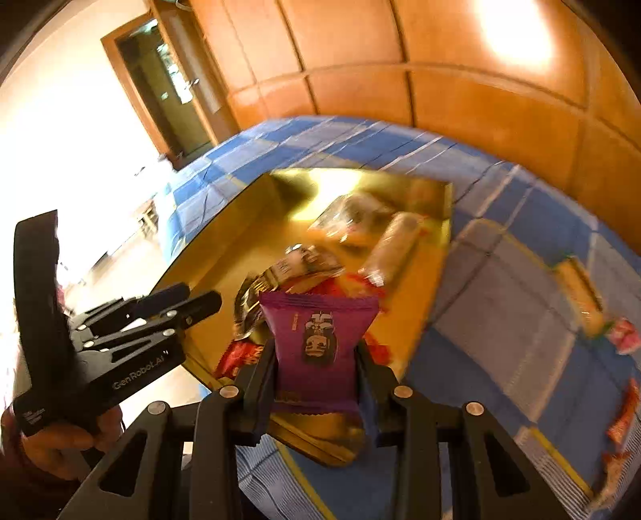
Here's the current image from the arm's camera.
Roughly how far is the surface at (192, 244) from the surface at (319, 435) in the actual scene? Reply in plain English.
From the surface at (192, 244) to the surface at (319, 435) it is 259 millimeters.
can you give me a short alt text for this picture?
A black gripper holds a wrapped sweet over a golden tray on a checked blue cloth.
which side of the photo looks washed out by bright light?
the left side
How far are the purple packet at (321, 344) and the surface at (326, 381) from each other? Reply in plain English.
Straight-line distance, the purple packet at (321, 344) to the surface at (326, 381): 16 millimeters.
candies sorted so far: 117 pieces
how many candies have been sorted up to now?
117 pieces
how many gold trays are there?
just one
